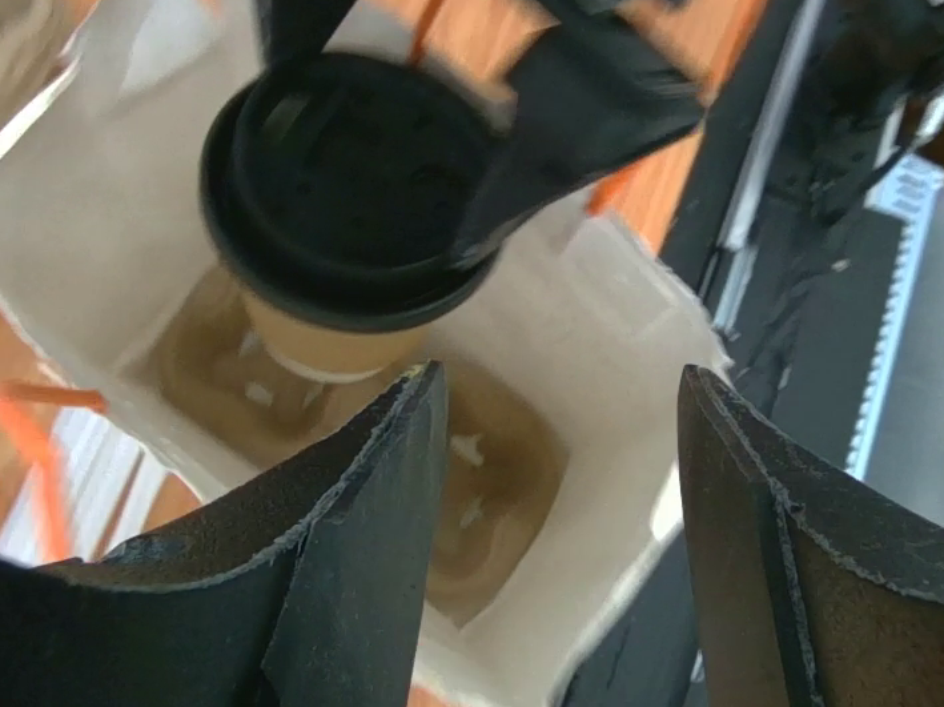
By how much, and which way, is the paper bag at (65, 224) off to the side of the gripper?
Answer:
left by 18.4 centimeters
Compute the distance along the gripper's forward axis from the finger tips to the paper bag at (65, 224).
Answer:
13.6 centimeters
